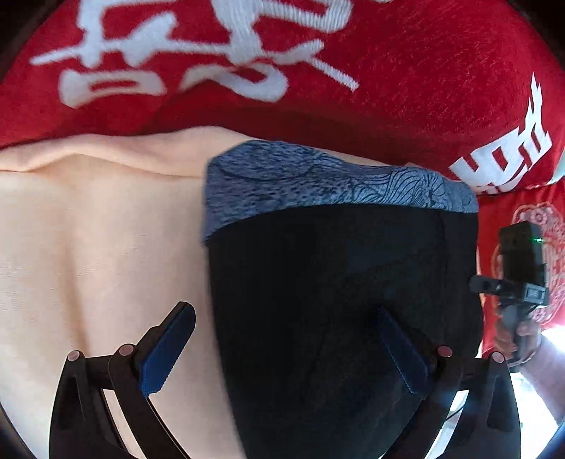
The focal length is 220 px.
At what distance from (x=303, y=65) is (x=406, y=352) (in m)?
0.140

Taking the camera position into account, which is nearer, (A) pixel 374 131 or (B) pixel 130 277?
(B) pixel 130 277

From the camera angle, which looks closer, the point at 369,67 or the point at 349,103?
the point at 369,67

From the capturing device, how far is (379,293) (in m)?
0.110

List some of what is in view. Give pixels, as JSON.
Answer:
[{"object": "blue-grey patterned band", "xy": [335, 183]}]

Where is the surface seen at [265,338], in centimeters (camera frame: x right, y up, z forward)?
(-0.9, -4.8, 10.0)

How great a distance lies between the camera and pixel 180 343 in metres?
0.087

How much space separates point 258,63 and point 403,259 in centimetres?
13.4

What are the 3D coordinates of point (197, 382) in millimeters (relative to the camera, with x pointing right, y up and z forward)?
(-54, -89, 108)

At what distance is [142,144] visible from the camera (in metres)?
0.101

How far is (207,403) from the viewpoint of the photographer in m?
0.106

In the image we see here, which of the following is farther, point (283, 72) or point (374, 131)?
point (374, 131)

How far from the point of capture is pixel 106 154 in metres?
0.092

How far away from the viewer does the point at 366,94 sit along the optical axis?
0.321ft

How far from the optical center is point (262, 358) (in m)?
0.098

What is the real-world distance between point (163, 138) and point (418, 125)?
170 millimetres

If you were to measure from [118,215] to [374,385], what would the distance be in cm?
18.1

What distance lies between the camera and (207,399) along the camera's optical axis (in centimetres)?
10.7
